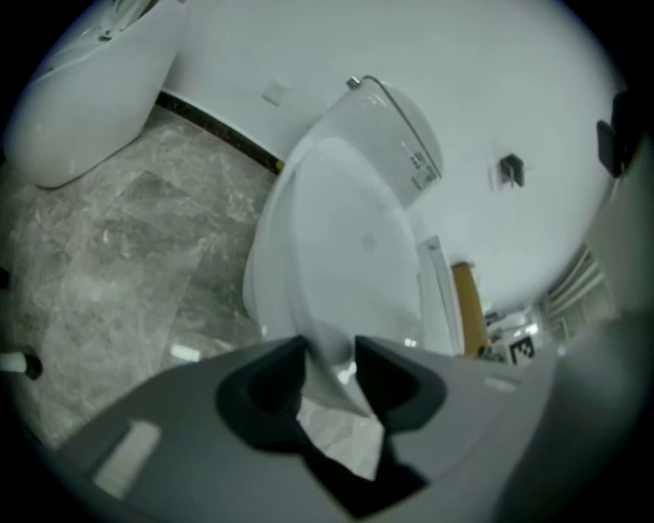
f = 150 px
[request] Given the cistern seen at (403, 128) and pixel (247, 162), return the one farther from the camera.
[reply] Pixel (247, 162).
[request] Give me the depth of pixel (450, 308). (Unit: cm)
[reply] ~60.6 cm.
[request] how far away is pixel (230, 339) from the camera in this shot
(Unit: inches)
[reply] ~16.1 in.
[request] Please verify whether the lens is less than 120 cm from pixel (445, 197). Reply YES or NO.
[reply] YES.
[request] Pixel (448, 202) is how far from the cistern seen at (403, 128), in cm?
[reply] ~68.3 cm.
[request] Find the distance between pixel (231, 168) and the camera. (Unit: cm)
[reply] ~57.4 cm.
